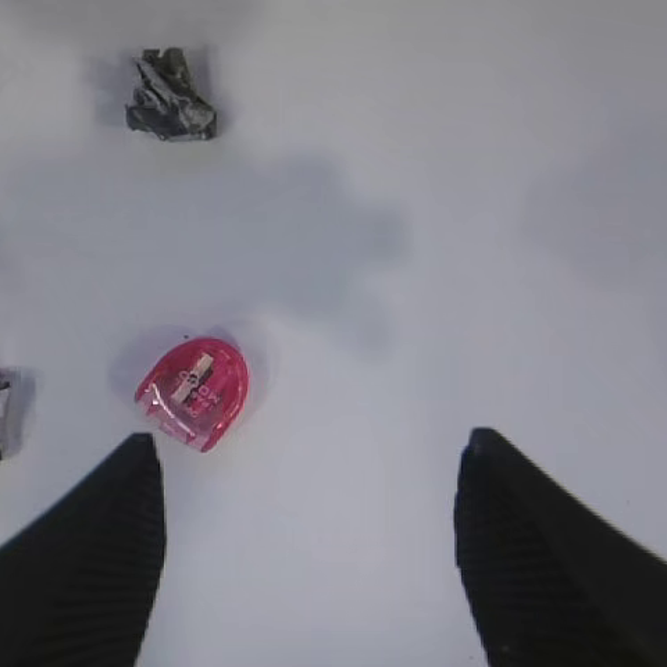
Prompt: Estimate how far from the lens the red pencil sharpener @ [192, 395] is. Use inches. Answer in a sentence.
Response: The red pencil sharpener @ [192, 395] is at a depth of 10.2 inches.

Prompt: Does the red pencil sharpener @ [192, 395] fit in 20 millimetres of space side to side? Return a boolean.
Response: False

